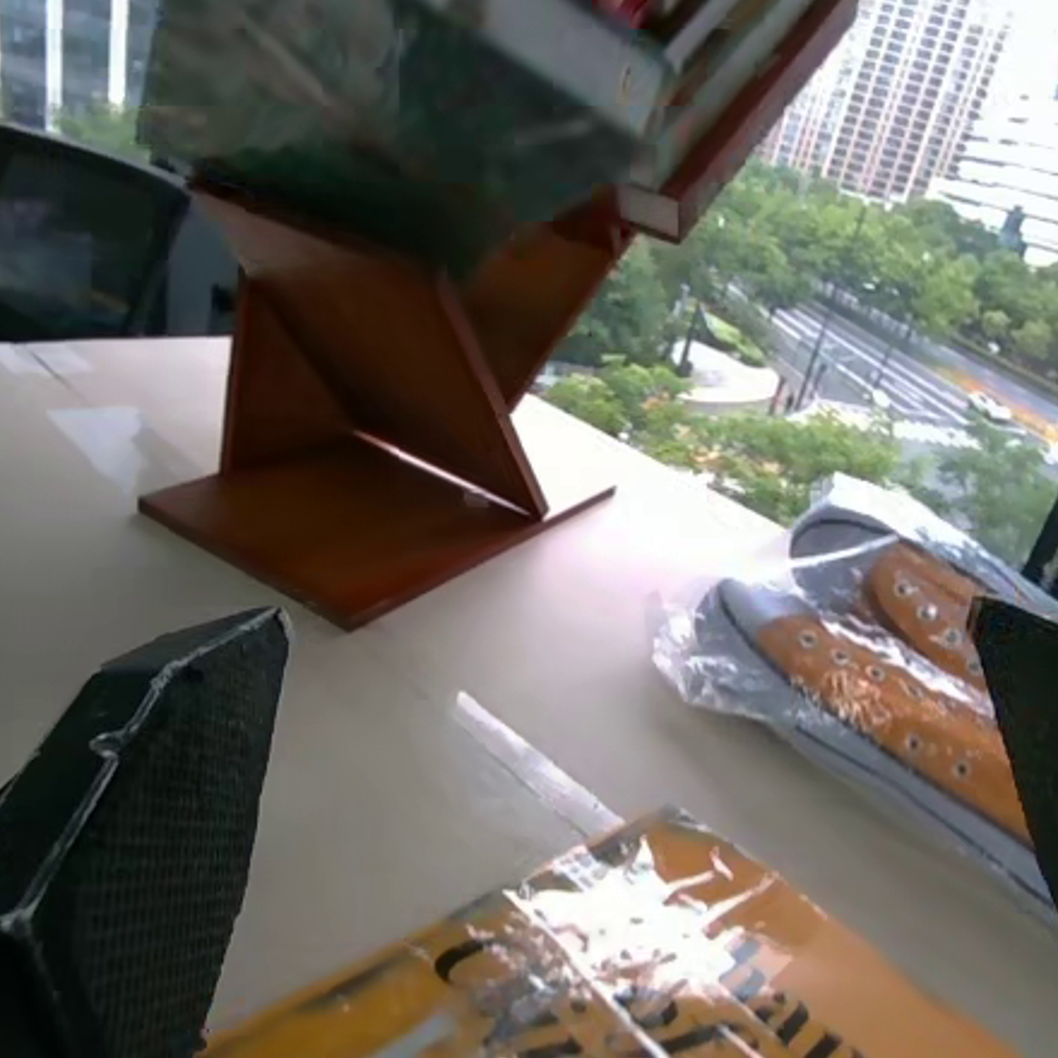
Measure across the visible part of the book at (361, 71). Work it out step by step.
Actual span: about 16.9 cm
Edge pixels: (161, 2), (632, 165)
Apparent span = sqrt((632 - 161)^2 + (165 - 2)^2) = 498 px
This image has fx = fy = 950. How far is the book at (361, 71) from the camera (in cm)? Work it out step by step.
Depth = focal length * actual span / apparent span = 950 * 16.9 / 498 = 32.2 cm
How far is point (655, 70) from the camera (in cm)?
30.1
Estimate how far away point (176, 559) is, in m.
0.488
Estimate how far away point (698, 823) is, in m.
0.343
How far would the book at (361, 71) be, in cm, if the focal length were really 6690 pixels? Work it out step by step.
Depth = focal length * actual span / apparent span = 6690 * 16.9 / 498 = 227.0 cm
